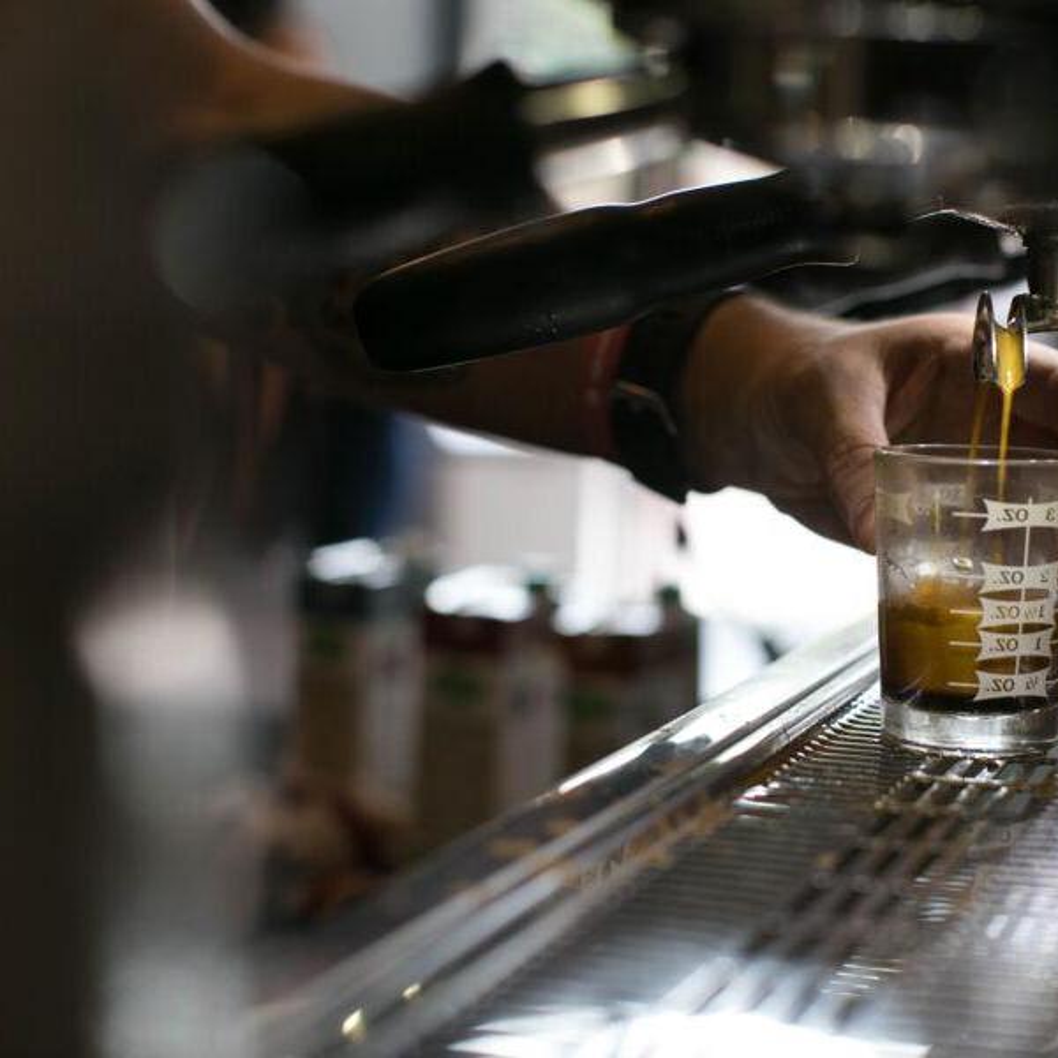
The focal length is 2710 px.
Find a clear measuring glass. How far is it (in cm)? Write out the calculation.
Position in the image: (977, 593)
Opposite edges: (970, 752), (984, 455)
Size in the image = sqrt((984 - 970)^2 + (752 - 455)^2) = 297 px
True size: about 7.2 cm
Depth = focal length * true size / size in the image = 2710 * 7.2 / 297 = 65.7 cm
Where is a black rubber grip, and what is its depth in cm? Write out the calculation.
Position in the image: (588, 272)
Opposite edges: (358, 328), (827, 208)
Size in the image = sqrt((827 - 358)^2 + (328 - 208)^2) = 484 px
True size: about 10.8 cm
Depth = focal length * true size / size in the image = 2710 * 10.8 / 484 = 60.5 cm
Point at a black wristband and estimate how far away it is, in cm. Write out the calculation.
Position in the image: (658, 394)
Opposite edges: (644, 485), (674, 302)
Size in the image = sqrt((674 - 644)^2 + (485 - 302)^2) = 185 px
True size: about 5.8 cm
Depth = focal length * true size / size in the image = 2710 * 5.8 / 185 = 85.0 cm
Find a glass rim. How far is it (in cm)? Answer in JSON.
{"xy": [981, 459], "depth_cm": 66.4}
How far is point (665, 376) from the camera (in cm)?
83.9
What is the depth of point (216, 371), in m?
1.262
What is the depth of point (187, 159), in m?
1.139
